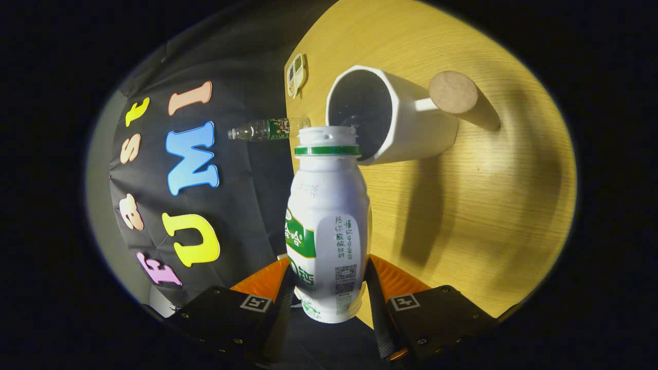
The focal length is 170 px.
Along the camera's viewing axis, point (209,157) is 58.9 cm out.
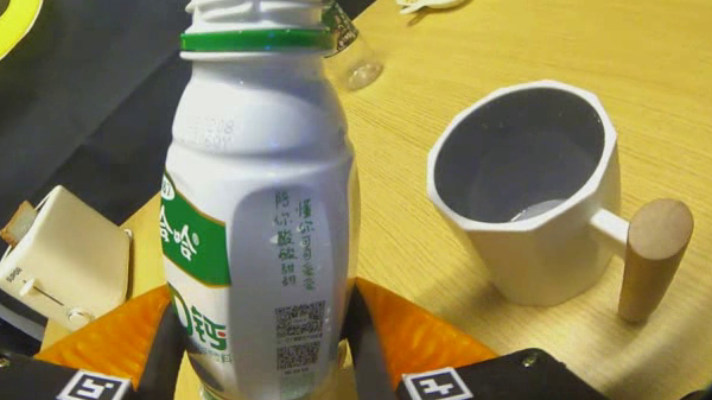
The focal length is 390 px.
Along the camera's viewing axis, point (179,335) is 11.1 cm out.
